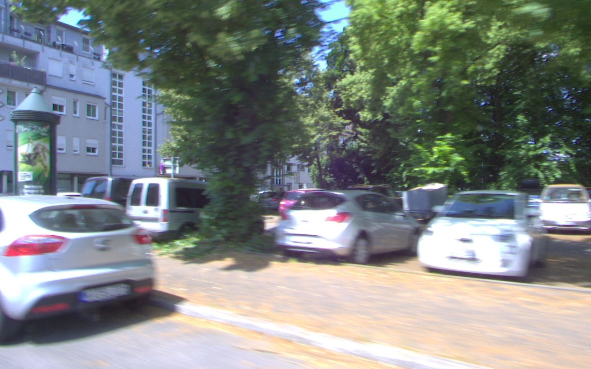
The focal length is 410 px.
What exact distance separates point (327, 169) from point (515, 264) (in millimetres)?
35608

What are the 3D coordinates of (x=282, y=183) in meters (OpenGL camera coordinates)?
(-1.62, 0.19, -56.21)

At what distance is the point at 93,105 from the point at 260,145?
96.1 ft

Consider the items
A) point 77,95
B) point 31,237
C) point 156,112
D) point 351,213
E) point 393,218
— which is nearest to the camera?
point 31,237

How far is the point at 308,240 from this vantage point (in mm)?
7554

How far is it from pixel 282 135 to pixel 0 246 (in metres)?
6.00

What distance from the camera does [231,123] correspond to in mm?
9930

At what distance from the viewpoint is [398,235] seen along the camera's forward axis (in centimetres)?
875

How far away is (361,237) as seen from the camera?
7.54 meters

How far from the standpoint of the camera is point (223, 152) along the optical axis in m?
9.86

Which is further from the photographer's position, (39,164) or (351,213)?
(39,164)

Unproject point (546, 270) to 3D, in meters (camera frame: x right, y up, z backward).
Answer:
(5.01, -1.65, -7.72)

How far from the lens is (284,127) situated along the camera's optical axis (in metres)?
8.87

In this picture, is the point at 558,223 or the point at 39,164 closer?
the point at 558,223

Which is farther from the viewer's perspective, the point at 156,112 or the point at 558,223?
the point at 156,112

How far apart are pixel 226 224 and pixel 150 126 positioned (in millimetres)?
32217

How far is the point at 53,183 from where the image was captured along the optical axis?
17.5 m

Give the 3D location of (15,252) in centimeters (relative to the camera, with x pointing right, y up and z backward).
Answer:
(-274, -65, -422)

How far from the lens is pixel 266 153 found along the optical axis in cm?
820

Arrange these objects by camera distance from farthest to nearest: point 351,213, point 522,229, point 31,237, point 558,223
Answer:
point 558,223
point 351,213
point 522,229
point 31,237

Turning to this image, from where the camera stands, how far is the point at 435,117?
761 inches

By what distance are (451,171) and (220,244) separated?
12.1 metres

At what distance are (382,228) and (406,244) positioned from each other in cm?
126
